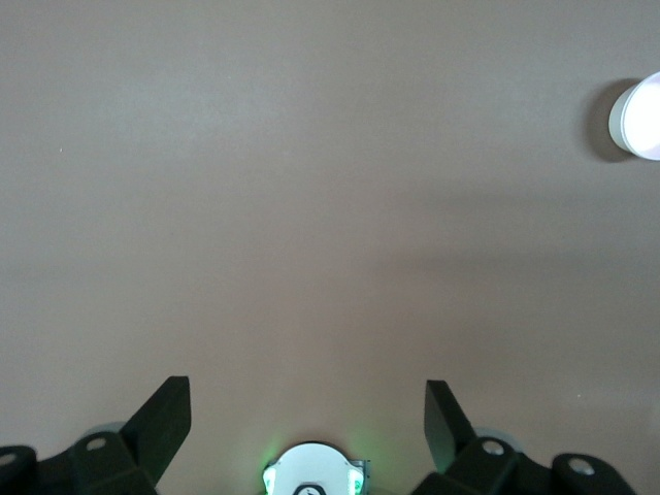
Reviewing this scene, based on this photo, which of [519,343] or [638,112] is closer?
[638,112]

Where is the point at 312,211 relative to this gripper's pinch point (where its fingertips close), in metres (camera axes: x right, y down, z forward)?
(-0.021, -0.125, 0.462)

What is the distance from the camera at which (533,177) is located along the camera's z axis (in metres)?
0.610

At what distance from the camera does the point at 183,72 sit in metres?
0.580

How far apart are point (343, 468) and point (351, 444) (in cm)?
5.1

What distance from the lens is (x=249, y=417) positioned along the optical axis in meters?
0.715

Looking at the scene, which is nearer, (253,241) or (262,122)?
(262,122)

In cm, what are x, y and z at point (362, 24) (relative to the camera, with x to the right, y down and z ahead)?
(4.1, -32.3, 56.3)

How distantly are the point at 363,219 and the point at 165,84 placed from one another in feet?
1.168

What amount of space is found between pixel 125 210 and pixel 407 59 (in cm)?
48.9

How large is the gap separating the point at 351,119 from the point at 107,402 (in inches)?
25.47

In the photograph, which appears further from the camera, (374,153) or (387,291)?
(387,291)

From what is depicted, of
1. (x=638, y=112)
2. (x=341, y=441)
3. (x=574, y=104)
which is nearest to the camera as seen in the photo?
(x=638, y=112)

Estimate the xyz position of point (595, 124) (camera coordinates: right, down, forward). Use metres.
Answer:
(0.392, -0.191, 0.591)

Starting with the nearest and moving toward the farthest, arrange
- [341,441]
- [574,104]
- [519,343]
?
[574,104], [519,343], [341,441]

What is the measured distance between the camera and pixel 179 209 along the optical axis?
0.627 metres

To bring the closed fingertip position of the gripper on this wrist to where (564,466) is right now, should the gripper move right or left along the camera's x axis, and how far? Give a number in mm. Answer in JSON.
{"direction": "right", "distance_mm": 66}

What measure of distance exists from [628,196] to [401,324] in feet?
1.332

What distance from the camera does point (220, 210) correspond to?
0.627 meters

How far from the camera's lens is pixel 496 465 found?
0.097 metres

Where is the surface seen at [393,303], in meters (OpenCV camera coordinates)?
(0.099, 0.085, 0.661)

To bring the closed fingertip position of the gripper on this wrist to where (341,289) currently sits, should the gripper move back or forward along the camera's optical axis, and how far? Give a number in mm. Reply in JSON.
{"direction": "forward", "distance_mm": 492}

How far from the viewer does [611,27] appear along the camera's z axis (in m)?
0.561

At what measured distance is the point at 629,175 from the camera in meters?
0.608

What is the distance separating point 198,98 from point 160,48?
85 mm

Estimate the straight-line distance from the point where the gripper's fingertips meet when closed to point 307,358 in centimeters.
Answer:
53.6

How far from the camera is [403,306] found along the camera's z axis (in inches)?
26.04
